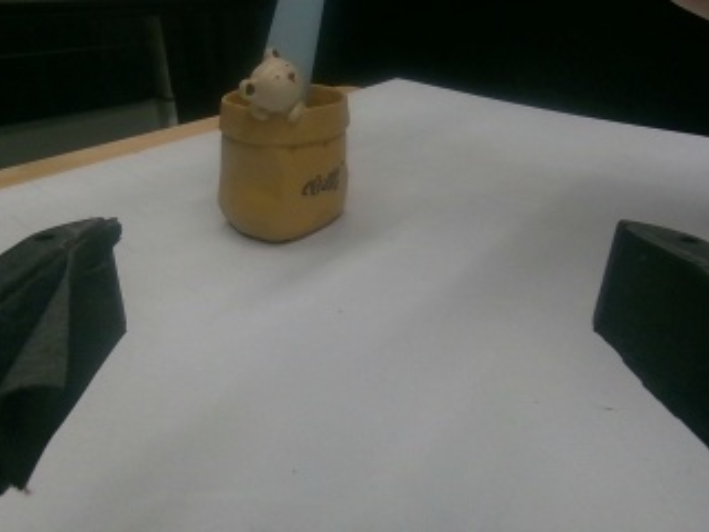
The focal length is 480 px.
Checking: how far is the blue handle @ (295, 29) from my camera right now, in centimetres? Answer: Approximately 25.1cm.
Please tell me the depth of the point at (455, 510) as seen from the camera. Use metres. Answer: The camera is 0.154m from the point at (455, 510).
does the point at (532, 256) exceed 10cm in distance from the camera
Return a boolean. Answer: true
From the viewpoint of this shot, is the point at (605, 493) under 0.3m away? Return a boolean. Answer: true
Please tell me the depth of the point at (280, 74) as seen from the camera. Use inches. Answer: 9.4in, roughly.
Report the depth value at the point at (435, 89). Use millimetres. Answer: 643mm, roughly.
